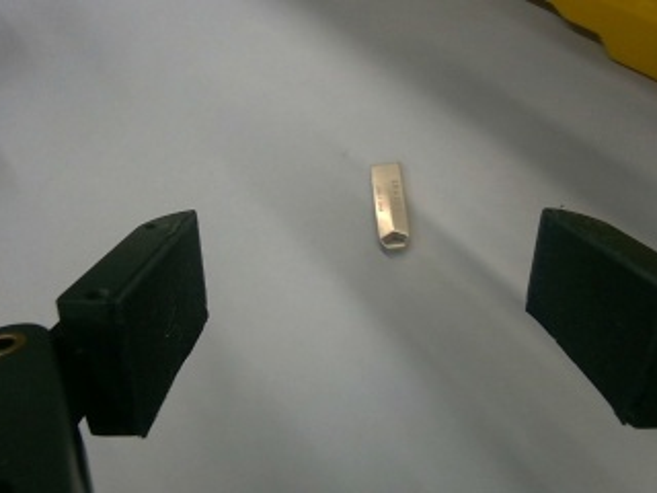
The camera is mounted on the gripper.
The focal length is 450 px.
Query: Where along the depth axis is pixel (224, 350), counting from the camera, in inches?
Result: 6.5 inches
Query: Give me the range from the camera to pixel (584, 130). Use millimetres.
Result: 177 millimetres
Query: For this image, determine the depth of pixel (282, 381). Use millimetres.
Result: 157 millimetres
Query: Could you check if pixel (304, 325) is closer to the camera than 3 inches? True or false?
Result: false
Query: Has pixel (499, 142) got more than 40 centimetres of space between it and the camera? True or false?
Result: false
